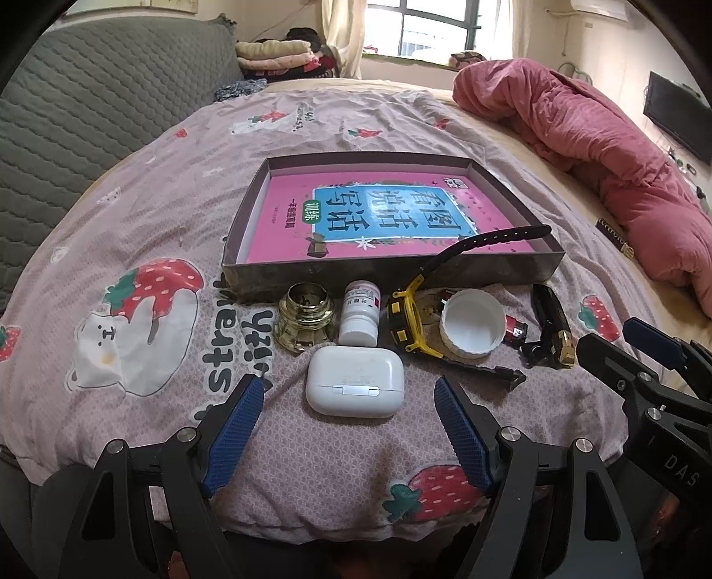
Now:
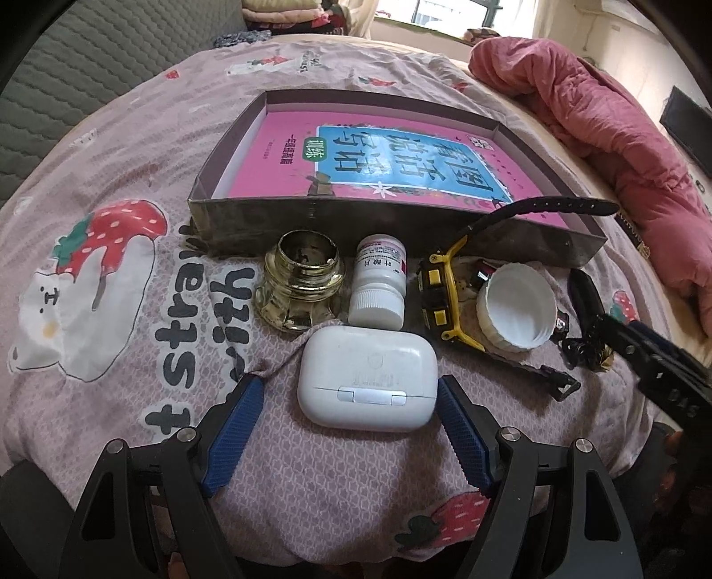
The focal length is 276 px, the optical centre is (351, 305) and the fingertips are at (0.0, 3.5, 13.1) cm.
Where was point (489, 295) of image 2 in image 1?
[446, 317]
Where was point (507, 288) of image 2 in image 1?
[464, 309]
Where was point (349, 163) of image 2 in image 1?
[339, 222]
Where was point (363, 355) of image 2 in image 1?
[349, 364]
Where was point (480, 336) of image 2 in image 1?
[443, 348]
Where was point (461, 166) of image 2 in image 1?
[433, 211]
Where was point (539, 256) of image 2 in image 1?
[499, 279]
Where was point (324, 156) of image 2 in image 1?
[319, 218]
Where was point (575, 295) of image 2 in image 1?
[538, 306]
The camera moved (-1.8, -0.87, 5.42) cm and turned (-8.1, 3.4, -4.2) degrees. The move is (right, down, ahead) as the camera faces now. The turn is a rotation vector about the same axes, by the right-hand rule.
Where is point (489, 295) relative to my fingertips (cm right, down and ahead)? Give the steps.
Match in image 1: (446, 317)
Lens distortion: too large to triangulate
Estimated depth ≈ 13.8 cm
Right of the camera ≈ 7.6 cm
Down from the camera ≈ -0.5 cm
From the fingertips = (right, down, depth) - fingertips = (7.6, -0.5, 13.8) - (0.0, 3.5, 13.1) = (7.6, -4.0, 0.7) cm
Between the fingers? no
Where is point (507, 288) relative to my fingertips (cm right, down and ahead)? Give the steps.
Match in image 1: (464, 309)
Lens distortion: too large to triangulate
Estimated depth ≈ 14.2 cm
Right of the camera ≈ 9.1 cm
Down from the camera ≈ -1.0 cm
From the fingertips = (right, down, depth) - fingertips = (9.1, -1.0, 14.2) - (0.0, 3.5, 13.1) = (9.1, -4.5, 1.1) cm
Between the fingers? no
